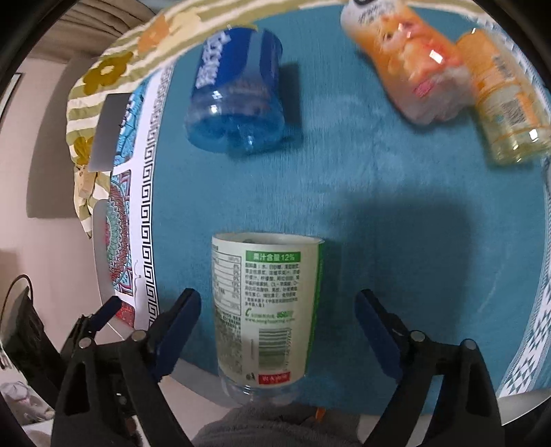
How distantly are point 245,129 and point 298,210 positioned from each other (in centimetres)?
6.3

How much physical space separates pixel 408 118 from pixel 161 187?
23.3cm

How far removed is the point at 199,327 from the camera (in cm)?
18.9

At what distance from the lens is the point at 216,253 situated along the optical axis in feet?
0.323

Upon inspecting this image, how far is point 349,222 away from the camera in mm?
128

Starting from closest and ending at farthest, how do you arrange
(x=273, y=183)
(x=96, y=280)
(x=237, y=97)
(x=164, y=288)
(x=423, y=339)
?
(x=423, y=339), (x=237, y=97), (x=273, y=183), (x=164, y=288), (x=96, y=280)

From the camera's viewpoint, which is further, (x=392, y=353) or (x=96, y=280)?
(x=96, y=280)

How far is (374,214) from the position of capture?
0.397ft

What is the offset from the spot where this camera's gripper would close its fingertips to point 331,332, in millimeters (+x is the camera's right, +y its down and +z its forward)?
(39, 33, 6)

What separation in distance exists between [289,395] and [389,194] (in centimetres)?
13.9

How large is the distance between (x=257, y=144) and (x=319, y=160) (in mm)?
44

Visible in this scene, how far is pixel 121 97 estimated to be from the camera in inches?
17.11

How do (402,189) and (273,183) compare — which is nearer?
(402,189)

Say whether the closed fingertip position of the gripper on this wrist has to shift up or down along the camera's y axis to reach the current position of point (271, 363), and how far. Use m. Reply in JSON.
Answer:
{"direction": "down", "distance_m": 0.029}

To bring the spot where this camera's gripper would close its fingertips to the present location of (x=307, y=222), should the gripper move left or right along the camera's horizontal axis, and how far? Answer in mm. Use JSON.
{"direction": "right", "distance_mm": 20}

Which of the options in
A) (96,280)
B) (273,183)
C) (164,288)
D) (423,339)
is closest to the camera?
(423,339)

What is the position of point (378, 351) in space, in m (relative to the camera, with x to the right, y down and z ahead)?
(0.045, 0.051, 0.075)

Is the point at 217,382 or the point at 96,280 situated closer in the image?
the point at 217,382

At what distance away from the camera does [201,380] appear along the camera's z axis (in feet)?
0.571

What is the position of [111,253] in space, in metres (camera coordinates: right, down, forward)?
(-0.251, 0.029, 0.252)

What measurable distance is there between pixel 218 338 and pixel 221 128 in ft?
0.394

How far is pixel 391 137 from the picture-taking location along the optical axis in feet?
0.365

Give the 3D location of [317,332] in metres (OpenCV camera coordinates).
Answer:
(0.030, 0.071, 0.140)

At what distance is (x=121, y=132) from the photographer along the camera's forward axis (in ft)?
0.818

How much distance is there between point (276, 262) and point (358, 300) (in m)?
0.051

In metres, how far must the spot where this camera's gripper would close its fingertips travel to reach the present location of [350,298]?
0.049

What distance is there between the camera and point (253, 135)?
0.122 meters
